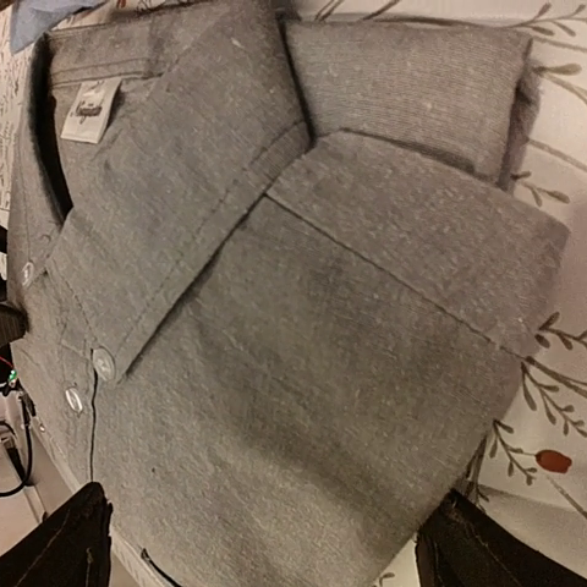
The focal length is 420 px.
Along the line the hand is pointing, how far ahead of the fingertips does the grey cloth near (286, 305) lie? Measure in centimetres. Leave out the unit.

1.6

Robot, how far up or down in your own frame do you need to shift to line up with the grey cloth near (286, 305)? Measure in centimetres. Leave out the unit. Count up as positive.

4.7

